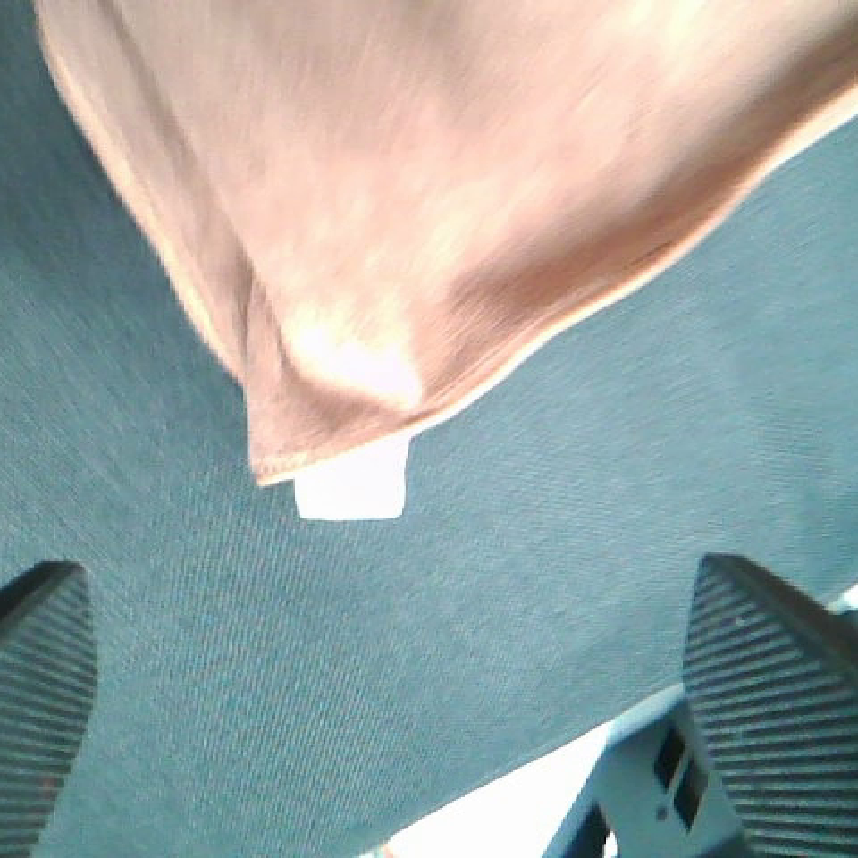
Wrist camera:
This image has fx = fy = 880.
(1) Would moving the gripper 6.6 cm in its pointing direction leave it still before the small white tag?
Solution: yep
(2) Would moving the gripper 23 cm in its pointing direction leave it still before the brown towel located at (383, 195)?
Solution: nope
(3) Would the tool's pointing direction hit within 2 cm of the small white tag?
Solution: nope
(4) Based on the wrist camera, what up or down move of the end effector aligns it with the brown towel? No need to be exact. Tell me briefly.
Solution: 4 cm up in the tool frame.
